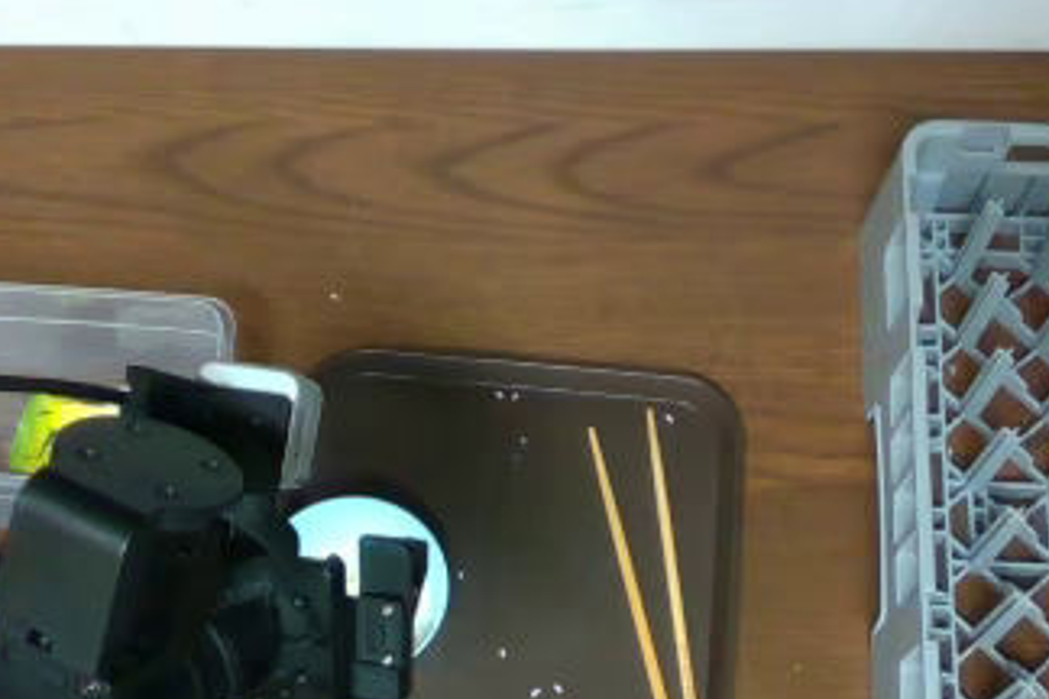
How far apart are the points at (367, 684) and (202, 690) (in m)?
0.083
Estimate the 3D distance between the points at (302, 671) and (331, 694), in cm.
1.4
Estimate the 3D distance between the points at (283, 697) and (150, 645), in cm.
11.8
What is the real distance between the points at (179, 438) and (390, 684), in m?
0.145
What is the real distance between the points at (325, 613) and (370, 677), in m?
0.041
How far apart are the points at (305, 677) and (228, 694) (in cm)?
4.0
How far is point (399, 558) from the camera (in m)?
0.548
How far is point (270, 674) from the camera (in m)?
0.556
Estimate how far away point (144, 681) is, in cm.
47.5
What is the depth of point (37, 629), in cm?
42.3
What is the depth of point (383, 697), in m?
0.565
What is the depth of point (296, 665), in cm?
55.0
